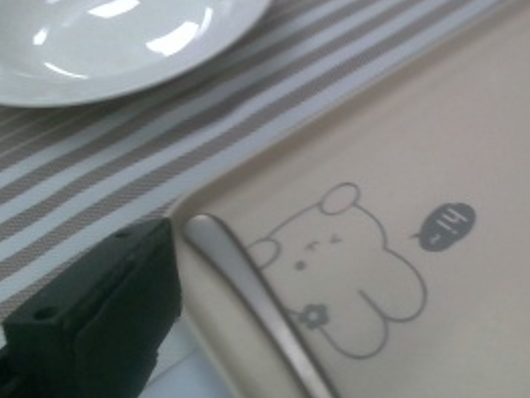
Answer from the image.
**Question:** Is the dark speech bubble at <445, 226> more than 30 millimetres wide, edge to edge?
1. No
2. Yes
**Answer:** 1. No

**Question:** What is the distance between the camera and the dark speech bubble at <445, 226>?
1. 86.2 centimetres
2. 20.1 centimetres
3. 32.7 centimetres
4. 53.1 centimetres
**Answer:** 2. 20.1 centimetres

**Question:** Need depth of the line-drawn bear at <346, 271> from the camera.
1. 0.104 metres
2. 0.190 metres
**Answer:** 2. 0.190 metres

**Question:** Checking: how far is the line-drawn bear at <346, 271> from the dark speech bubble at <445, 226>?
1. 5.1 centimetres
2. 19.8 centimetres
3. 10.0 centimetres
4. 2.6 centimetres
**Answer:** 1. 5.1 centimetres

